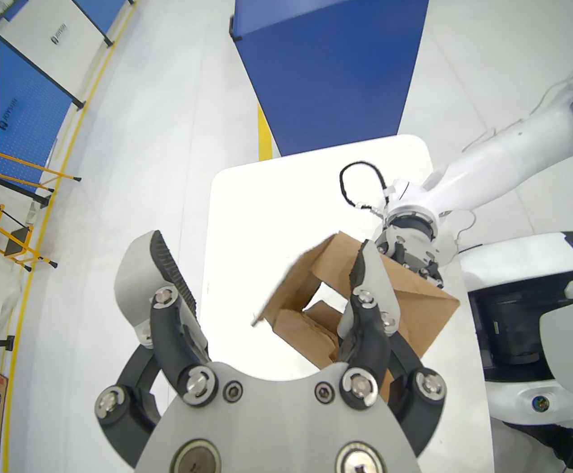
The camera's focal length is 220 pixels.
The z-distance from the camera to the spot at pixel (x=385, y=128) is 109.1 centimeters.
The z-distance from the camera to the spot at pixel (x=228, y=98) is 182.8 centimeters.
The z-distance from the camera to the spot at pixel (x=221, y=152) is 163.9 centimeters.
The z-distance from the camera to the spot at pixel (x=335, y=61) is 77.7 centimeters.
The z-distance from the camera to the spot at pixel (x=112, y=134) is 212.1 centimeters.
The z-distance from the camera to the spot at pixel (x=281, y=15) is 66.5 centimeters.
